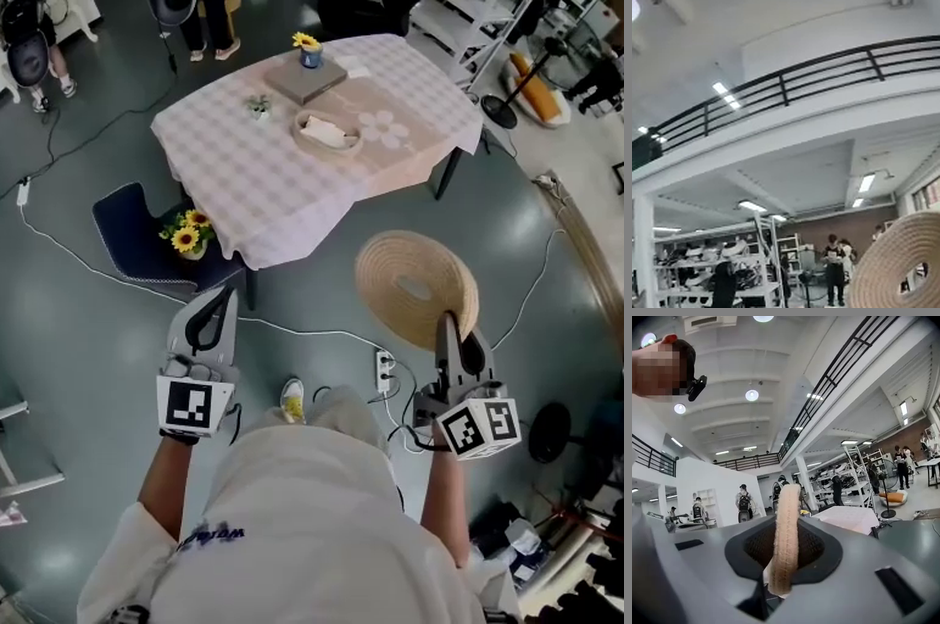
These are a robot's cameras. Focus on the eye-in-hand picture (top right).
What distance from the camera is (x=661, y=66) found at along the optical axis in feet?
14.08

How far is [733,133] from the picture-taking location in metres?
2.62

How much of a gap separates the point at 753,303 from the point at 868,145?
10.323 feet

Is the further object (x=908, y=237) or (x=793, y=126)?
(x=793, y=126)

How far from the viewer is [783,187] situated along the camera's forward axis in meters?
4.71

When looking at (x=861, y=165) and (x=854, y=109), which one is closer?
(x=854, y=109)

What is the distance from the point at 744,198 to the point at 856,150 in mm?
2965

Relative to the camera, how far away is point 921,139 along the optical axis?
3462 mm

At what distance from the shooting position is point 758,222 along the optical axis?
224.0cm

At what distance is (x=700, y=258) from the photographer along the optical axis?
2.39 m

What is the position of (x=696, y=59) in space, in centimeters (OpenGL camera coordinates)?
(-172.1, 201.1, -400.6)

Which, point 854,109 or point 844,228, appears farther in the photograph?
point 844,228

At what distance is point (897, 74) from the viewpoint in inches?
106.13

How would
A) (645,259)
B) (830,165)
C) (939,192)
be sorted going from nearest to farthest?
(645,259), (830,165), (939,192)

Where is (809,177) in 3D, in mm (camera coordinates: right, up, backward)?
(508, -490, -4376)

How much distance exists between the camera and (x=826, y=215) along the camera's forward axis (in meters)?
6.13

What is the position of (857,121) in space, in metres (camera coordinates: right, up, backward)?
(0.791, 0.374, -2.350)

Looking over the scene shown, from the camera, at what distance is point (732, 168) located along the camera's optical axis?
2.70m

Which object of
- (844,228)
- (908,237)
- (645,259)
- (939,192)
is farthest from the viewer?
(844,228)

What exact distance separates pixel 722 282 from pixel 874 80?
10.255 feet

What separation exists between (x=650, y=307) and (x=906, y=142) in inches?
197.98

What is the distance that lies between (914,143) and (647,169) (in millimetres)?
4581

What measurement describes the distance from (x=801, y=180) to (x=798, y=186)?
372mm
